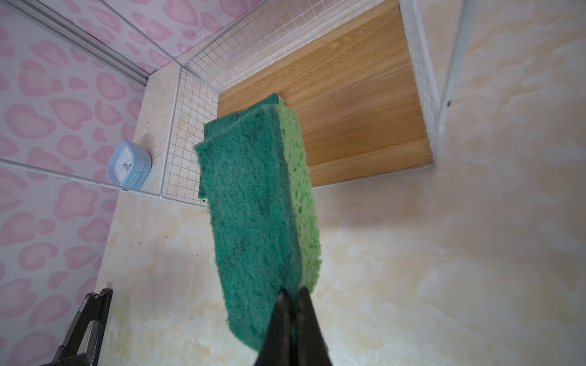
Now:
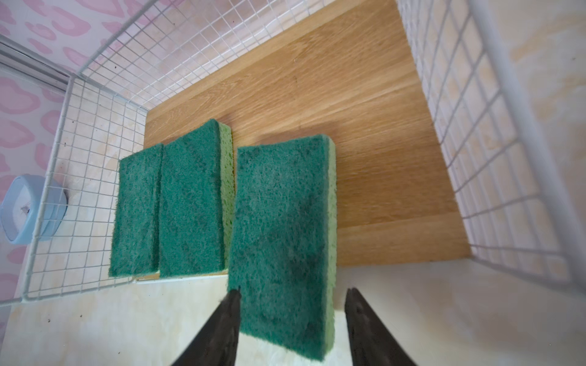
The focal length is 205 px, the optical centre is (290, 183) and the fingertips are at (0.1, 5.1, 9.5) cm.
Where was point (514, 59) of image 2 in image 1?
[472, 50]
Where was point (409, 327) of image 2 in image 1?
[394, 211]
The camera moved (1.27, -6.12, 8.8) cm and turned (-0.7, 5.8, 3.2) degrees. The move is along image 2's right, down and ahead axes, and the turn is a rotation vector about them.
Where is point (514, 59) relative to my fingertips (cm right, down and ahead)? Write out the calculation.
In image 1: (472, 50)
Lens distortion: small
Corrected for the turn = (472, 50) rotated by (0.7, -5.8, -3.2) degrees = (432, 48)
Parallax in x = 432 − 514 = -82 px
Pixels from centre = 432 − 290 = 142 px
Depth = (focal length × move right − pixels from centre × move ahead) ÷ parallax = (205 × 1.27 − 142 × 8.8) ÷ (-82) = (260.35 − 1249.6) ÷ (-82) = -989.25 ÷ (-82) = 12.1 cm
Right of the camera ≈ 13.3 cm
Down from the camera ≈ -6.9 cm
From the fingertips = (right, down, depth) − fingertips = (13.3, -6.9, 12.1) − (0.1, 5.1, 9.5) = (13.2, -12.0, 2.6) cm
Would closing now pinch that exact spot? no
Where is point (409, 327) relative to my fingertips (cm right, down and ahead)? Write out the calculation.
In image 1: (394, 211)
Lens distortion: small
Corrected for the turn = (394, 211) rotated by (0.7, -5.8, -3.2) degrees = (370, 202)
Parallax in y = 202 − 327 = -125 px
Pixels from centre = 202 − 183 = 19 px
Depth = (focal length × move down − pixels from centre × move ahead) ÷ parallax = (205 × (-6.12) − 19 × 8.8) ÷ (-125) = (-1254.6 − 167.2) ÷ (-125) = -1421.8 ÷ (-125) = 11.4 cm
Right of the camera ≈ 6.6 cm
Down from the camera ≈ 7.5 cm
From the fingertips = (right, down, depth) − fingertips = (6.6, 7.5, 11.4) − (0.1, 5.1, 9.5) = (6.5, 2.4, 1.9) cm
Would closing now pinch that exact spot? no
